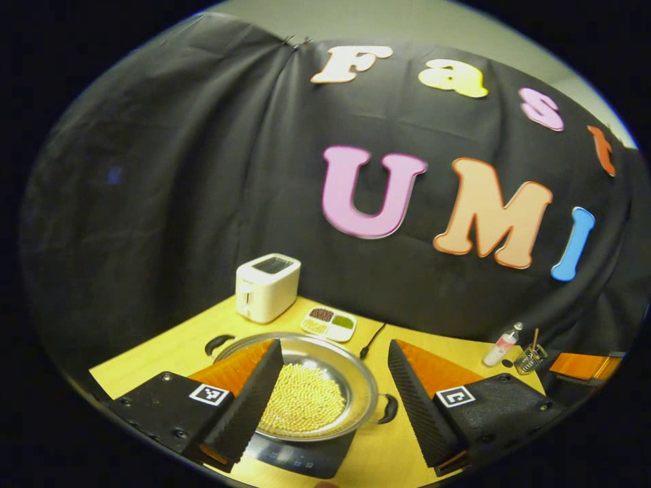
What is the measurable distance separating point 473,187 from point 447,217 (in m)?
0.125

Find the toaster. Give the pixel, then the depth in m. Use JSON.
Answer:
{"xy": [267, 286], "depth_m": 0.530}

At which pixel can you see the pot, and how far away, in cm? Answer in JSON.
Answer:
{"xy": [309, 400], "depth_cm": 28.9}

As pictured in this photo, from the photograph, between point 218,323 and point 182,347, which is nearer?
point 182,347

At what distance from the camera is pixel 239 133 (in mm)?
651

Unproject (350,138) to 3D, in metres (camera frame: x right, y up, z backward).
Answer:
(0.073, 0.365, -0.583)

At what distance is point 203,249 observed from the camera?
0.705 metres

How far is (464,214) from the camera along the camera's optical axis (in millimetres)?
489

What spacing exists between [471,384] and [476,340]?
756 mm

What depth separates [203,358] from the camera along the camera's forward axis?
14.40 inches

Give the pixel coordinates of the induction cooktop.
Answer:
[302, 459]

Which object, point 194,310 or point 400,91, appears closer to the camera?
point 400,91

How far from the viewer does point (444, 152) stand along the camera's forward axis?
478mm

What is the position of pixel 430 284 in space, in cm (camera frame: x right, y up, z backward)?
(31.7, -13.8, -58.6)

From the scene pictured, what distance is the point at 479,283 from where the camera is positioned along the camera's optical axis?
1.707ft

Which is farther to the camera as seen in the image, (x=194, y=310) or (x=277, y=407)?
(x=194, y=310)

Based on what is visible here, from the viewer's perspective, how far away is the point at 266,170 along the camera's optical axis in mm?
710

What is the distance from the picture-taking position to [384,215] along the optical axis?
1.963 feet

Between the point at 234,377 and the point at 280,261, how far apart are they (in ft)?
2.022

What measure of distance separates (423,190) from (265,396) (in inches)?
23.55
